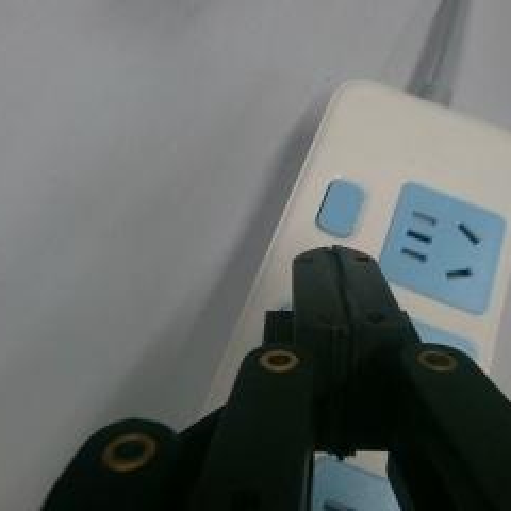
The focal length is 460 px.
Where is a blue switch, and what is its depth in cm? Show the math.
Position in the image: (345, 196)
Endpoints: (324, 202), (358, 215)
Size in pixels = √((358 - 324)² + (215 - 202)²) = 36 px
Actual size ≈ 1.1 cm
Depth = focal length × actual size / size in pixels = 460 × 1.1 / 36 = 14.1 cm
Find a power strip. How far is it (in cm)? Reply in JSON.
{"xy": [407, 194], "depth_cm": 14.4}
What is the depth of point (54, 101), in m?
0.177
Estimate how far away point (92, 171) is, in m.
0.169
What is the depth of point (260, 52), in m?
0.193
